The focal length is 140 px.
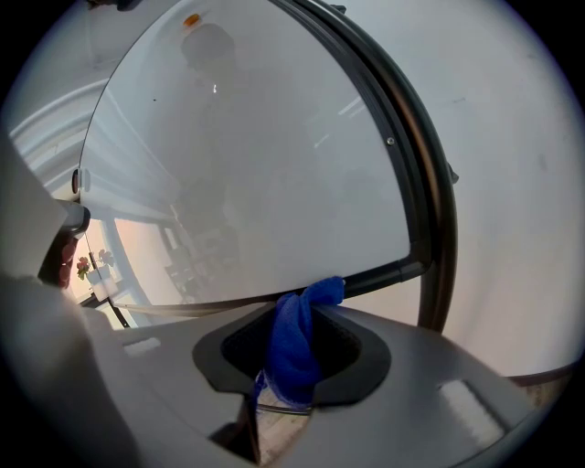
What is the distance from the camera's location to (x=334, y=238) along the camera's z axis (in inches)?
3.65

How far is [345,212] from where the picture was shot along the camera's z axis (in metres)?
0.087

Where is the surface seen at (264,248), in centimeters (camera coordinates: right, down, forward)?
(-2.1, 1.1, 10.3)

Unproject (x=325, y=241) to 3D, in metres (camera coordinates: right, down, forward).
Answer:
(0.023, 0.005, 0.094)

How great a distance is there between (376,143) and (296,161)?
0.054 metres

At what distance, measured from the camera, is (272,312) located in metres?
0.095

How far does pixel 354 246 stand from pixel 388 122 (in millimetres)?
88

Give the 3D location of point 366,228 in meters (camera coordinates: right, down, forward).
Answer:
(0.050, -0.004, 0.087)

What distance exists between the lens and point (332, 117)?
0.242 ft

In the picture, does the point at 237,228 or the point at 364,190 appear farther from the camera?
the point at 237,228

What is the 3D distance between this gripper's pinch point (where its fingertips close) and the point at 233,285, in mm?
49

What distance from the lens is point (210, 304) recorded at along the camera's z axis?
0.130 meters

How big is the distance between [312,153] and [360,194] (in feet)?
0.136

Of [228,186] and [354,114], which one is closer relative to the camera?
[354,114]

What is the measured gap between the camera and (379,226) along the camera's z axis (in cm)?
8.5

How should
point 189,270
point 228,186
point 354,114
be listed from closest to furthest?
point 354,114
point 228,186
point 189,270

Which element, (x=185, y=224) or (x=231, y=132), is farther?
(x=185, y=224)

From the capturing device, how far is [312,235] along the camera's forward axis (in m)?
0.095

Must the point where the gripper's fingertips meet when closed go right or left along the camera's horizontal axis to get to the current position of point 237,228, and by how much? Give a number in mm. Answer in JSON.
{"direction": "left", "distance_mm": 36}

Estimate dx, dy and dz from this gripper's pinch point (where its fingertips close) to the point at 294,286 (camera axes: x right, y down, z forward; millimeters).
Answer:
(9, -11, -1)

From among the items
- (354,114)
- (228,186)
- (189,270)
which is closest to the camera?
(354,114)

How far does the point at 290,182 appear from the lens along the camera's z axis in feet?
0.292

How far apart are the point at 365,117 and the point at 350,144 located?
0.078 feet

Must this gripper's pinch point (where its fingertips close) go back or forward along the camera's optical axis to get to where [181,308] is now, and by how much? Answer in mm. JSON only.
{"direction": "forward", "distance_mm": 39}

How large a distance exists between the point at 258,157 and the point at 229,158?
0.024 meters

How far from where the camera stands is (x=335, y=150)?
0.260 ft

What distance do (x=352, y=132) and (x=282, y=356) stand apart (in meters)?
0.158
